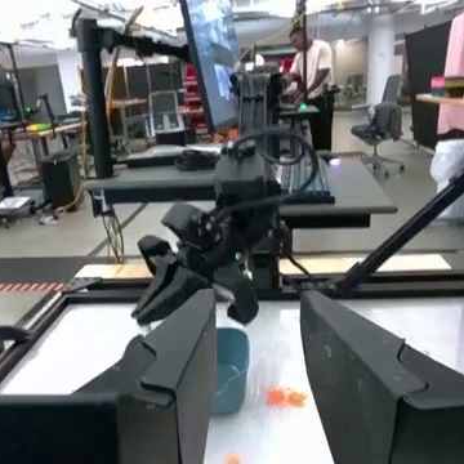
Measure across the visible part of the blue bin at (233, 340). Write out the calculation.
True size ≈ 10.5 cm
Opposite edges: (228, 414), (234, 329)
Apparent size = √((234 − 228)² + (414 − 329)²) = 85 px
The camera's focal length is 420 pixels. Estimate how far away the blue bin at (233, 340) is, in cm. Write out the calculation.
Distance from the camera = focal length × true size ÷ apparent size = 420 × 10.5 ÷ 85 = 51.9 cm
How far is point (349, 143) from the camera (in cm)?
478.6
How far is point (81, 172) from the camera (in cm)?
470.7
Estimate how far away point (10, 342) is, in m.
0.64
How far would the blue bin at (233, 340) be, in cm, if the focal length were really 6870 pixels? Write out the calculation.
Distance from the camera = focal length × true size ÷ apparent size = 6870 × 10.5 ÷ 85 = 848.6 cm
